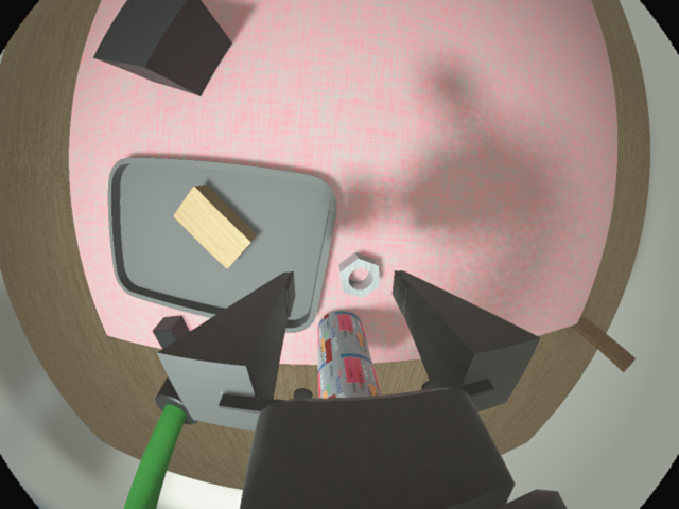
Report the depth value at the nut @ <362, 284>. [millimeters] A rough figure will do. Don't use digits. Two hundred fifty-six millimetres.
Which has more distance from the camera: the tray @ <186, 266> or the box @ <176, 52>? The tray.
How far is the can @ <344, 357> away from the spot at <465, 197>, in millimeters? A rough figure will do. Don't use digits. Two hundred nine millimetres.
Of the spot at <465, 197> and the can @ <344, 357>, which is a longer way from the camera? The spot at <465, 197>.
How far is the block @ <214, 225> from where the picture was taken, in millimeters? A rough figure will do. Don't use digits. Two hundred four millimetres.
How far away does the spot at <227, 52> sit from the point where this was shot, in millimeters? A rough figure will do. Don't use digits. One hundred seventy millimetres.
The spot at <354, 173> is how far from the camera, in millimeters? A rough figure will do. Don't use digits. Two hundred twenty-seven millimetres.
